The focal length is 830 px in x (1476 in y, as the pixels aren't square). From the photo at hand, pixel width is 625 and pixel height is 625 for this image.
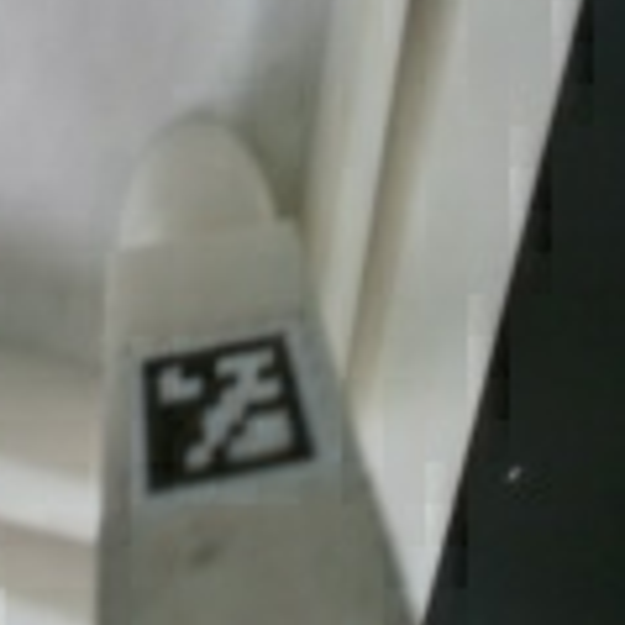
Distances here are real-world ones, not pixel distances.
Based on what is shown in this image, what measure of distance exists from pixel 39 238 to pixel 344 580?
0.328ft

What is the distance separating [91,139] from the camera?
160mm

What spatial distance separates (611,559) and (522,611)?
2.3 cm

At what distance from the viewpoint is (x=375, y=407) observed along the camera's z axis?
152 mm

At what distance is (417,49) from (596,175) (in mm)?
61

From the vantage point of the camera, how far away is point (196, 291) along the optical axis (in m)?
0.12

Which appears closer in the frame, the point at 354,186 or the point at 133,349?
the point at 133,349

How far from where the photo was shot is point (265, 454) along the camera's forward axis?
9.6cm

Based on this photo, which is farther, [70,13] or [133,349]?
[70,13]

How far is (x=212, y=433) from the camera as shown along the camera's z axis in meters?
0.10

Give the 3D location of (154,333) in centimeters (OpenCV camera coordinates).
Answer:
(-2.2, 0.2, 11.3)

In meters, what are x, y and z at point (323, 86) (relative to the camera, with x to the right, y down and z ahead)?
(0.002, -0.025, 0.165)

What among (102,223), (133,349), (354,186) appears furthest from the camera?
(102,223)

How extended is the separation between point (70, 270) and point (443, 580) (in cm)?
9.5

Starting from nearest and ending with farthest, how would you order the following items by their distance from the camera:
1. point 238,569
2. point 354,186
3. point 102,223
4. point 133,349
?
1. point 238,569
2. point 133,349
3. point 354,186
4. point 102,223

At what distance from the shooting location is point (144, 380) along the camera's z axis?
10.6cm

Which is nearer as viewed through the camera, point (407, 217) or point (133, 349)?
point (133, 349)

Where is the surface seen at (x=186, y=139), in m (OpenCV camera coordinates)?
(-0.024, -0.019, 0.159)

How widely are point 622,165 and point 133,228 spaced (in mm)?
106

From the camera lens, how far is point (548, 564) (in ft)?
0.67

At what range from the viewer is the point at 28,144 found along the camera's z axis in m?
0.16

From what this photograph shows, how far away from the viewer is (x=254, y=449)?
97mm

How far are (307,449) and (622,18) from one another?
0.11 metres
